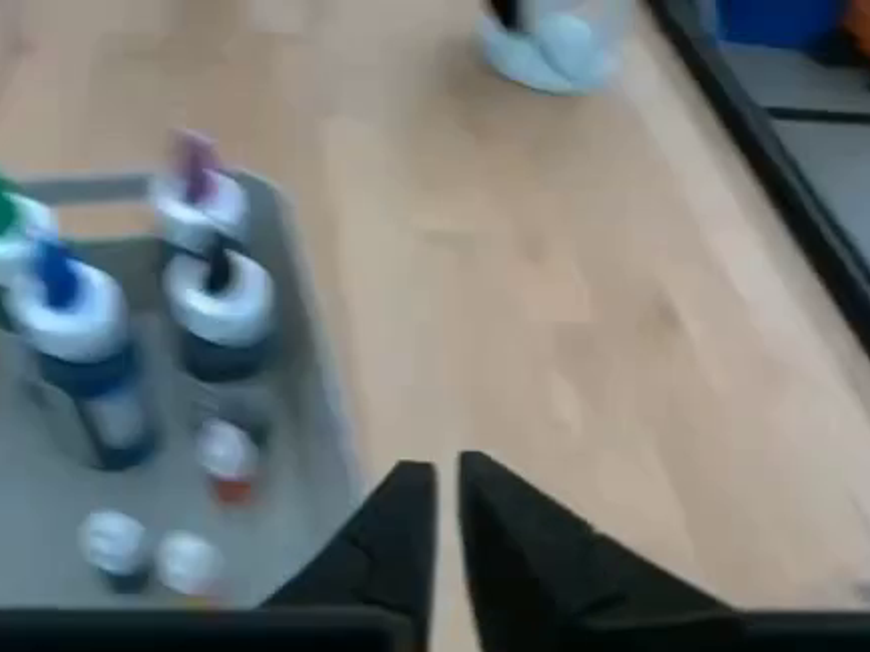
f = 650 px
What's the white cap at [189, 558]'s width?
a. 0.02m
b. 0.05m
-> a
